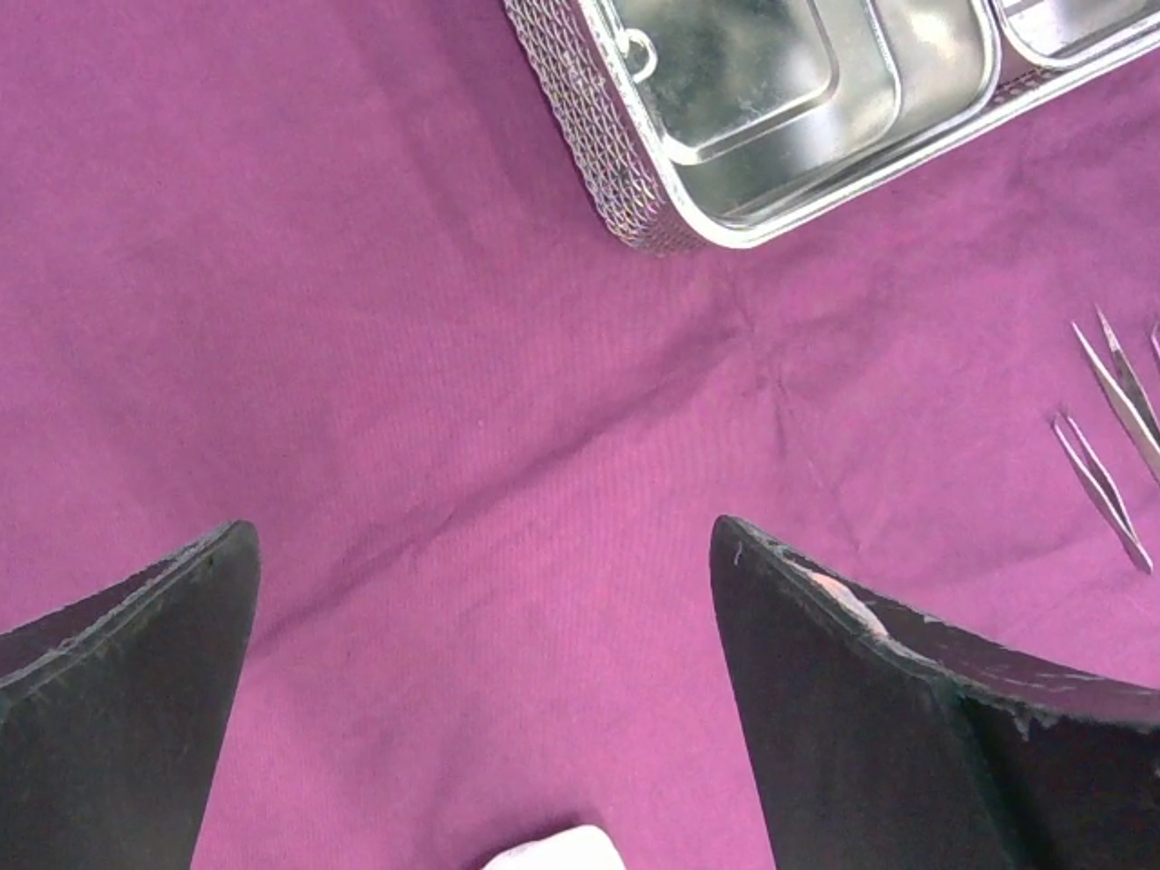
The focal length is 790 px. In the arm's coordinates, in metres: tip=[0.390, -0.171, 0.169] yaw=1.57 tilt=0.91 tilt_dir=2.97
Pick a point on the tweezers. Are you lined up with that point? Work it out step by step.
Tweezers: pixel (1121, 385)
Going straight down, the gripper lands at: (396, 490)
Error right in the image ≈ 0.361 m
Error up in the image ≈ 0.045 m
Image right, in the arm's axes = (cos(yaw), sin(yaw)) = (cos(1.57), sin(1.57)) = (0.001, 1.000)
Image up, in the arm's axes = (-sin(yaw), cos(yaw)) = (-1.000, 0.001)
Move = error right × image right + error up × image up = 0.361 × (0.001, 1.000) + 0.045 × (-1.000, 0.001) = (-0.045, 0.361) m
New position = tip + move = (0.390, -0.171) + (-0.045, 0.361) = (0.345, 0.190) m
Length of the move = √((-0.045)² + 0.361²) = 0.364 m
Lined up (within 0.02 m)? 0.364 ≥ 0.02, so no
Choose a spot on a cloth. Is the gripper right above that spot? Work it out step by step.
Cloth: pixel (171, 267)
Going straight down, the gripper lands at: (396, 490)
Error right in the image ≈ -0.079 m
Error up in the image ≈ 0.081 m
Image right, in the arm's axes = (cos(yaw), sin(yaw)) = (cos(1.57), sin(1.57)) = (0.001, 1.000)
Image up, in the arm's axes = (-sin(yaw), cos(yaw)) = (-1.000, 0.001)
Move = error right × image right + error up × image up = -0.079 × (0.001, 1.000) + 0.081 × (-1.000, 0.001) = (-0.081, -0.079) m
New position = tip + move = (0.390, -0.171) + (-0.081, -0.079) = (0.309, -0.250) m
Length of the move = √((-0.081)² + (-0.079)²) = 0.113 m
Lined up (within 0.02 m)? 0.113 ≥ 0.02, so no
